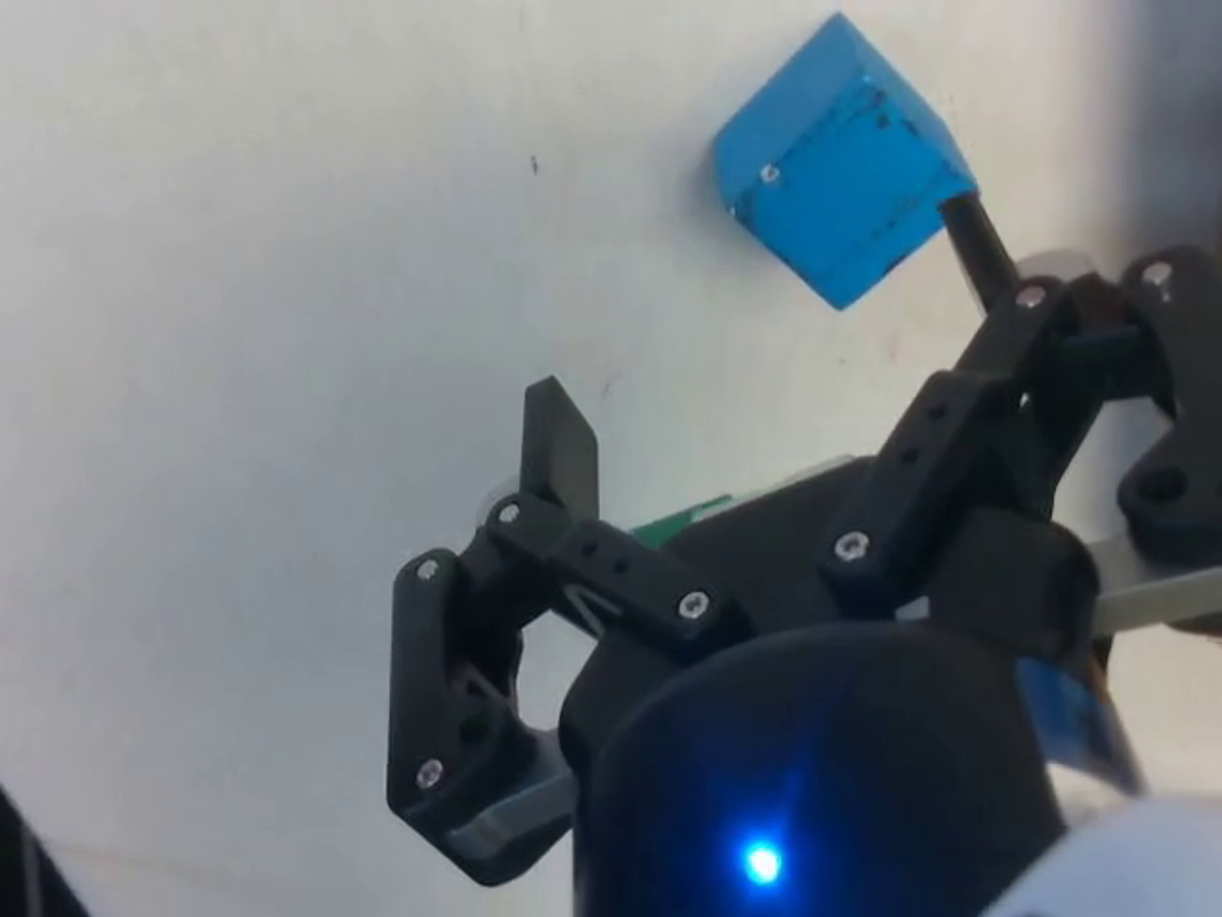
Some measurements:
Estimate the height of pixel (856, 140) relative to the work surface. 5.3 centimetres.
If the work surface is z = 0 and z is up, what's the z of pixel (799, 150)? 5.2 centimetres.
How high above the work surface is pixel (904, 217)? 5.3 centimetres.
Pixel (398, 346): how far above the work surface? 0.0 centimetres.
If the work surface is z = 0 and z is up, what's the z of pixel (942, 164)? 5.3 centimetres.
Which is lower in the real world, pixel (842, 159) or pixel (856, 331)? Pixel (856, 331).
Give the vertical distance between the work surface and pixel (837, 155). 5.3 centimetres.
